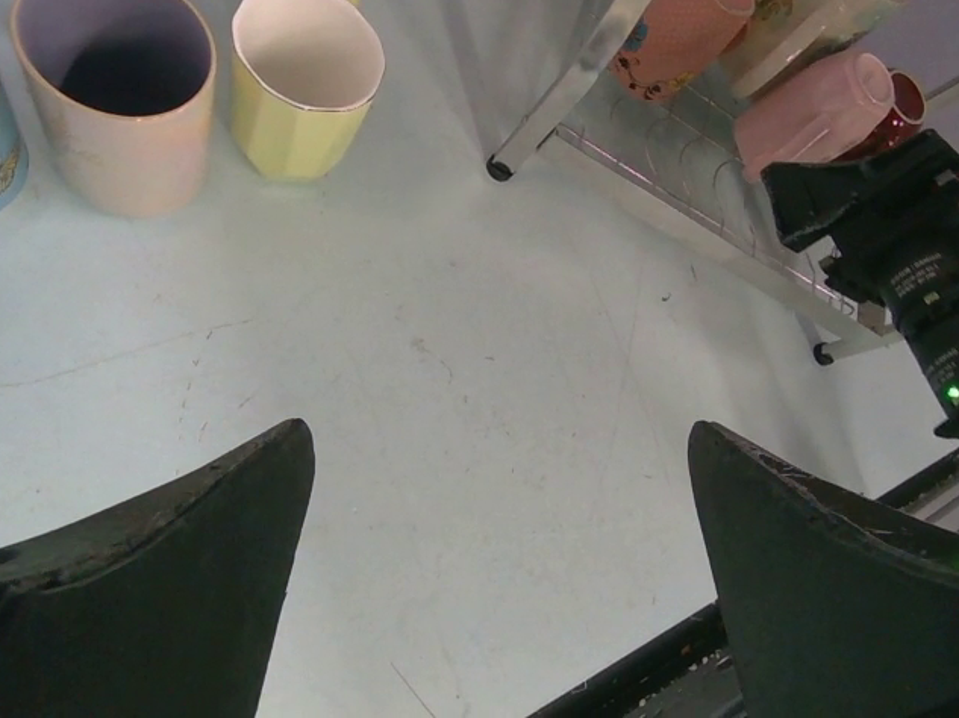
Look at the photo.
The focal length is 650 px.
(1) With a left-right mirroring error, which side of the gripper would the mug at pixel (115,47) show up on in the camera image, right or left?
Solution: right
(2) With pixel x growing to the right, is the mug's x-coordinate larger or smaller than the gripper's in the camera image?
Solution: smaller
